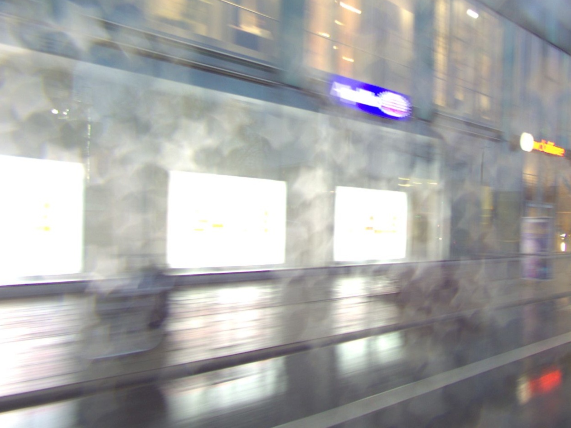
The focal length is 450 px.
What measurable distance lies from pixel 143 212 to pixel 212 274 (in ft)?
6.39

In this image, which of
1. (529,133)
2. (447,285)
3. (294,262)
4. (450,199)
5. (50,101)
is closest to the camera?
(447,285)

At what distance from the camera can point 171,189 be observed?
10628 millimetres

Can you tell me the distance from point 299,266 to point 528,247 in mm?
6166

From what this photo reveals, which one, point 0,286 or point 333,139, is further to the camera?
point 333,139

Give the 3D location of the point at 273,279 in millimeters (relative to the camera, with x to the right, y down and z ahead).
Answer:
(-267, 1493, 10636)

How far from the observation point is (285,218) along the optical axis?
78.9ft

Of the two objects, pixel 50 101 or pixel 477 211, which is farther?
pixel 477 211

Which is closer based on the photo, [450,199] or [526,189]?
[450,199]

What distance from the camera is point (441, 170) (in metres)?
8.59

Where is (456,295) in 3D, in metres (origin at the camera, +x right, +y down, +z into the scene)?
(3.08, 1.40, 7.79)

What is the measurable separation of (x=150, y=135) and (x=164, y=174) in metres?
0.80

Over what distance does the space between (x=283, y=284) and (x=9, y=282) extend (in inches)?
197

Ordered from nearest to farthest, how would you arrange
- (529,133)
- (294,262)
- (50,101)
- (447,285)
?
(447,285) < (50,101) < (294,262) < (529,133)

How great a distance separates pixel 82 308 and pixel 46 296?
3.82 feet

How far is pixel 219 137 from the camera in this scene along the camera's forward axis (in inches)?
448

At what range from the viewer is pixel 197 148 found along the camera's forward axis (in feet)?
36.1

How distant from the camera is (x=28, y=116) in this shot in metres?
8.26

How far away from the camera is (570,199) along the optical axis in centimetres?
2174

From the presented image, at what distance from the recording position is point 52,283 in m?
8.41

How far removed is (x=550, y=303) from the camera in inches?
428

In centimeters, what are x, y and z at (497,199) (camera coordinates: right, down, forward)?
(802, -55, 1630)

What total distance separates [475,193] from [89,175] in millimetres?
12360
